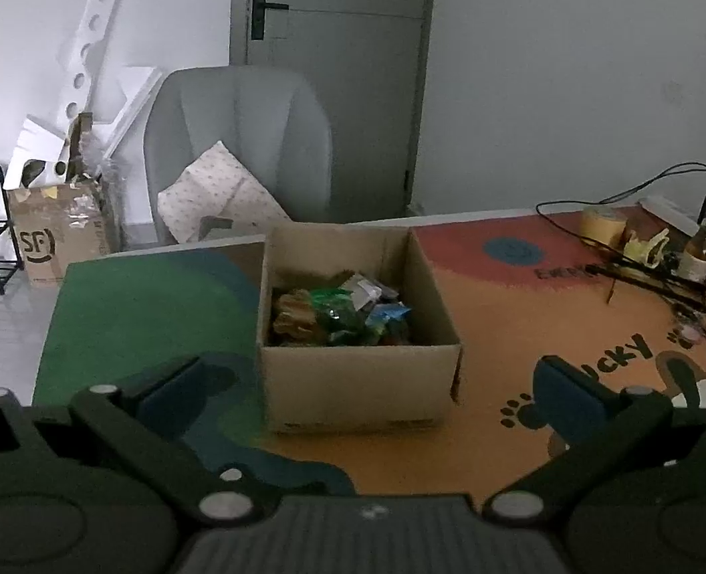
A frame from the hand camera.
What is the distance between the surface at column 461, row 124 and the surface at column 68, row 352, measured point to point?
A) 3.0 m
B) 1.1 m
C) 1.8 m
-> C
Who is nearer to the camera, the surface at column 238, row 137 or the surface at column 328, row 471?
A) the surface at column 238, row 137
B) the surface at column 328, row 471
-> B
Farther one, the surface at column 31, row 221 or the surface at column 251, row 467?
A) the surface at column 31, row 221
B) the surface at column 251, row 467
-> A
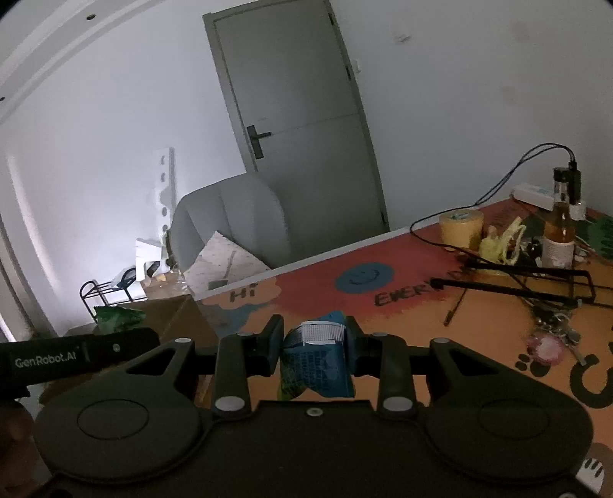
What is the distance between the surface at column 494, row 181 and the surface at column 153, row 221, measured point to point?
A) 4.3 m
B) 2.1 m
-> B
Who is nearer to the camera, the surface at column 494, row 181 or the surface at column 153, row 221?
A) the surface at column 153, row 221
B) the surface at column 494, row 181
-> B
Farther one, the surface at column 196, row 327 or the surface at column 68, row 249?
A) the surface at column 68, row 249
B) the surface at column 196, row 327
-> A
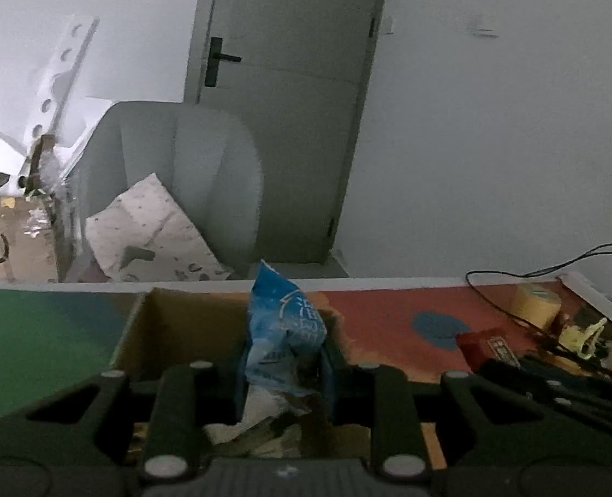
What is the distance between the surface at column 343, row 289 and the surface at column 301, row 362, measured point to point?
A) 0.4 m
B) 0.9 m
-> A
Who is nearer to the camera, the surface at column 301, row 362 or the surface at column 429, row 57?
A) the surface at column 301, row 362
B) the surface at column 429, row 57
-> A
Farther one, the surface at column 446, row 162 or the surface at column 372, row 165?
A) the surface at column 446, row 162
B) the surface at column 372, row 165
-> B
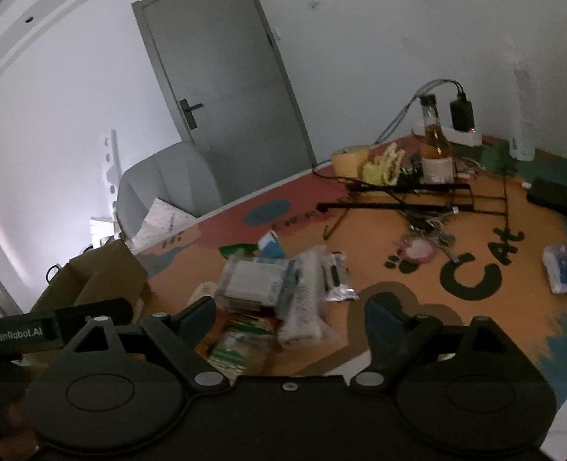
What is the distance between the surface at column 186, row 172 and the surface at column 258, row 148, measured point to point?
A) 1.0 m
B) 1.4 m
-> A
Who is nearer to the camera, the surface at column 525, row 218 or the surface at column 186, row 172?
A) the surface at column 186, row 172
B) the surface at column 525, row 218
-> B
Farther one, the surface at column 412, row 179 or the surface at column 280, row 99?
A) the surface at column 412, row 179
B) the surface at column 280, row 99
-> B
